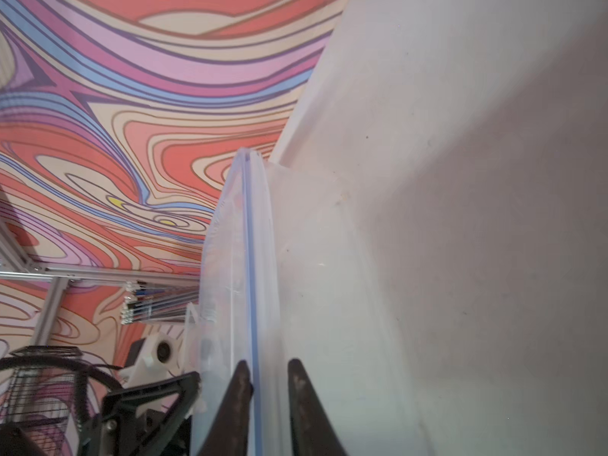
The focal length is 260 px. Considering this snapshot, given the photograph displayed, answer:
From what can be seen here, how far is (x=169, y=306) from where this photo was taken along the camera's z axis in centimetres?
48.9

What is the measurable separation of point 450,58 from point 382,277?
0.388 ft

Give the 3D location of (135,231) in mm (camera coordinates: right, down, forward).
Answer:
(-390, 9, 540)

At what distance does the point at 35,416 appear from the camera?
0.440 metres

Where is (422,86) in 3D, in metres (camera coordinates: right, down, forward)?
(0.068, -0.077, 0.161)

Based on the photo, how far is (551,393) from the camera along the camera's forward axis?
0.100m

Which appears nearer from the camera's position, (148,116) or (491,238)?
(491,238)

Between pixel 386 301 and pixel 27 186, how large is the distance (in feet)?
1.968

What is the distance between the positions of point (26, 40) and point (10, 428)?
363 millimetres

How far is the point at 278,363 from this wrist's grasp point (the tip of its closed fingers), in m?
0.007

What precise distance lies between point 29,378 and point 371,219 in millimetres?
745

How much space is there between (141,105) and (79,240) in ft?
1.355

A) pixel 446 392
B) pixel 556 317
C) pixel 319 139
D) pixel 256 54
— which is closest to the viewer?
pixel 556 317

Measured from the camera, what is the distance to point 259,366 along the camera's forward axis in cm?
8.8

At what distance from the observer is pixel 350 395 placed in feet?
0.580

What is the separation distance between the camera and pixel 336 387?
18.8 centimetres

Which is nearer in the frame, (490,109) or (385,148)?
(490,109)

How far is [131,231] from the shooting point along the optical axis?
538 mm

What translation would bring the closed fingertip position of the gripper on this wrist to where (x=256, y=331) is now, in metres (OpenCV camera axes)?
(-0.005, -0.014, 0.001)

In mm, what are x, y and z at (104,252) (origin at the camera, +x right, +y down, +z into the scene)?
(-507, 58, 584)

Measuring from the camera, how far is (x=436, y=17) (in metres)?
0.159

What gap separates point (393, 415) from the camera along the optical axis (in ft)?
0.486

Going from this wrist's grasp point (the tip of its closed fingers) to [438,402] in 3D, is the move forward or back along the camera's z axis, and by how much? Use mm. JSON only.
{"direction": "forward", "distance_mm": 35}

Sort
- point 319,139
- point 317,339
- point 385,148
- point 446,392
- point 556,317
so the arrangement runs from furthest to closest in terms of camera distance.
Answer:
point 319,139
point 317,339
point 385,148
point 446,392
point 556,317

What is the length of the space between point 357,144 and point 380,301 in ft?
0.362

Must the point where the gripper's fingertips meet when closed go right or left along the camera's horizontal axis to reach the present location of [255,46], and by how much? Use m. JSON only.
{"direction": "left", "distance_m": 0.045}

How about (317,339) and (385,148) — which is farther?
(317,339)
